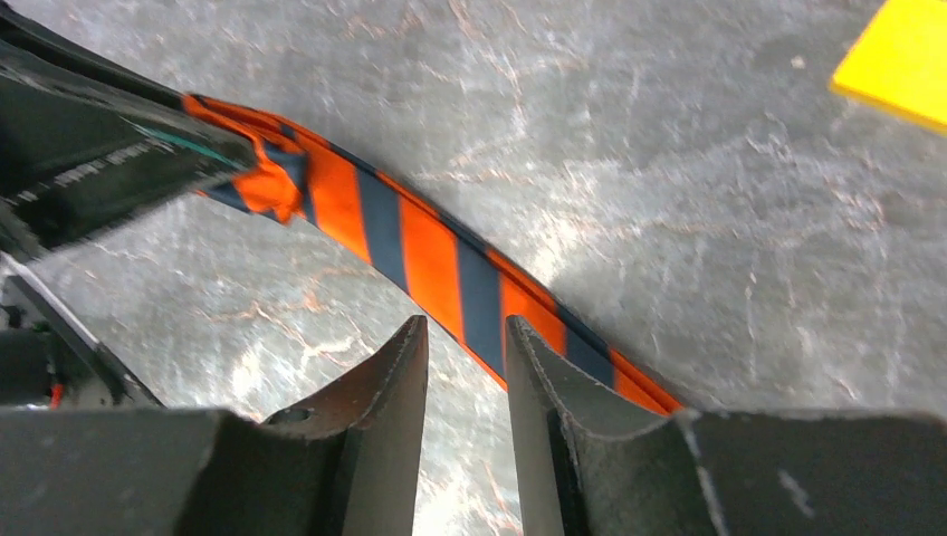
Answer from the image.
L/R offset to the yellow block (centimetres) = right by 11.2
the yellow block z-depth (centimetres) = 12.5
